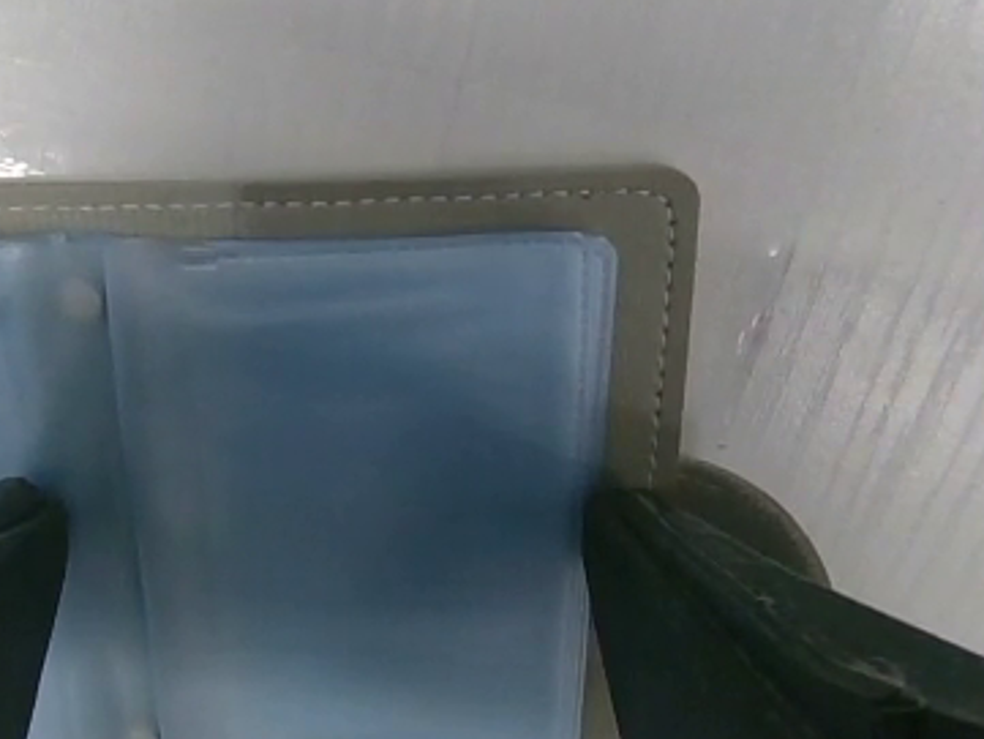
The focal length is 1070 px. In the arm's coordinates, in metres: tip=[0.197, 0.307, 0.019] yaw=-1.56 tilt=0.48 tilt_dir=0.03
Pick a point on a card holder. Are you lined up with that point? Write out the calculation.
Card holder: at (102, 519)
Going straight down, the gripper lands at: (323, 507)
Error right in the image ≈ -0.032 m
Error up in the image ≈ -0.003 m
Image right, in the arm's axes = (cos(yaw), sin(yaw)) = (cos(-1.56), sin(-1.56)) = (0.011, -1.000)
Image up, in the arm's axes = (-sin(yaw), cos(yaw)) = (1.000, 0.011)
Move = error right × image right + error up × image up = -0.032 × (0.011, -1.000) + (-0.003) × (1.000, 0.011) = (-0.003, 0.032) m
Goal = tip + move = (0.197, 0.307) + (-0.003, 0.032) = (0.194, 0.339) m
Length of the move = √((-0.003)² + 0.032²) = 0.032 m
Lined up (within 0.02 m)? 0.032 ≥ 0.02, so no
